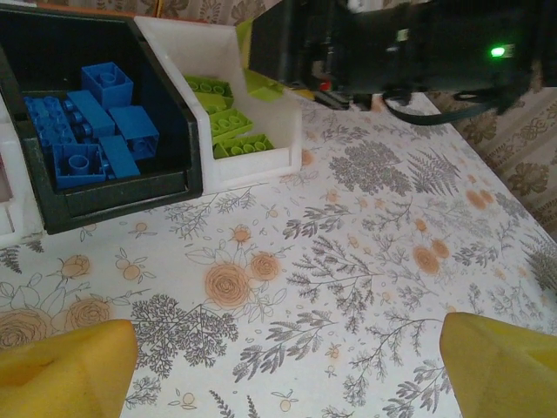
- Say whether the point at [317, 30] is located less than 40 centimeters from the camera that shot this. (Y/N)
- Y
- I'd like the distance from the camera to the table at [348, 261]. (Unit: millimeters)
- It's roughly 365 millimeters from the lens.
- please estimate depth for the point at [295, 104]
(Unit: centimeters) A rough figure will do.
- That's 35 centimeters.
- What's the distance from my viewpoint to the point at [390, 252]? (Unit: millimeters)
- Its depth is about 402 millimeters.
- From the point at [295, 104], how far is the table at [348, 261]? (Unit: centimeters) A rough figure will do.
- Roughly 17 centimeters in a straight line.
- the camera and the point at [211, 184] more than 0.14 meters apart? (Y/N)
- Y
